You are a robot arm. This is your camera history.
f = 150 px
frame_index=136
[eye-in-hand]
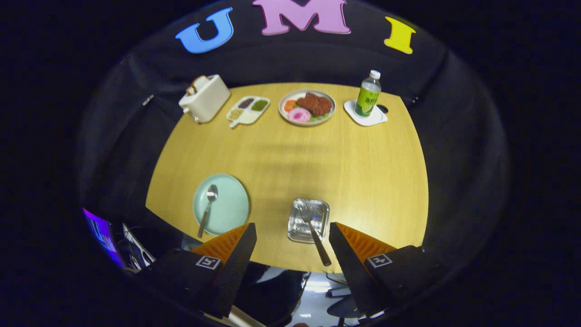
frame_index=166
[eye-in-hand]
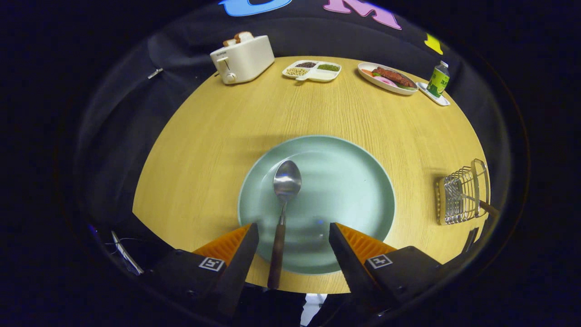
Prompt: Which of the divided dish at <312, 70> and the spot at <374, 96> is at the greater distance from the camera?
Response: the divided dish at <312, 70>

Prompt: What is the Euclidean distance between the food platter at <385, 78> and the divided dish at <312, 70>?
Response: about 22.7 cm

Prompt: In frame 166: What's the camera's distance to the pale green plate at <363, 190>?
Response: about 18.6 cm

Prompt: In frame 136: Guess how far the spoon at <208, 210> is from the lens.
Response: about 38.8 cm

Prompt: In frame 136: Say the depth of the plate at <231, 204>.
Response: about 39.3 cm

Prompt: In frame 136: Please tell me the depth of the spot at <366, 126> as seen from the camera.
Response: about 44.9 cm

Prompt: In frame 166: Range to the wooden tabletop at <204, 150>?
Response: about 25.8 cm

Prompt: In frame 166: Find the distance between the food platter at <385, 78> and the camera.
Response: about 29.9 cm

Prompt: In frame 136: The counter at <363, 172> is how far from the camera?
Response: about 38.8 cm

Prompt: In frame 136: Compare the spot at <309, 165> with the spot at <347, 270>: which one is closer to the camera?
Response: the spot at <347, 270>

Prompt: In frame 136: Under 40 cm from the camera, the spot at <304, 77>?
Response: no

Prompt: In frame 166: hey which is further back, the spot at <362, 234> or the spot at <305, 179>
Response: the spot at <305, 179>

